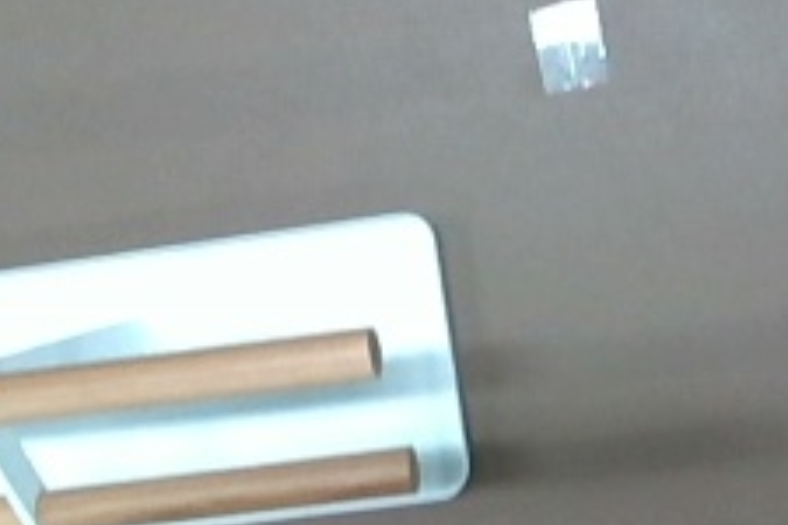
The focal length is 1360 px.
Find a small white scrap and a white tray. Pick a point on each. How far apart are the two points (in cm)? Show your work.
Small white scrap: at (576, 47), depth ≈ 48.9 cm
White tray: at (267, 278), depth ≈ 50.2 cm
Difference across the image ≈ 14.1 cm
Depth difference = 50.2 − 48.9 = 1.3 cm
Distance = √(difference across the image² + depth difference²) = √(14.1² + 1.3²) = 14.2 cm
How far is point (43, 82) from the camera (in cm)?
50.8
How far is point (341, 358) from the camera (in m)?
0.369
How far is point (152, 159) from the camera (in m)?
0.506
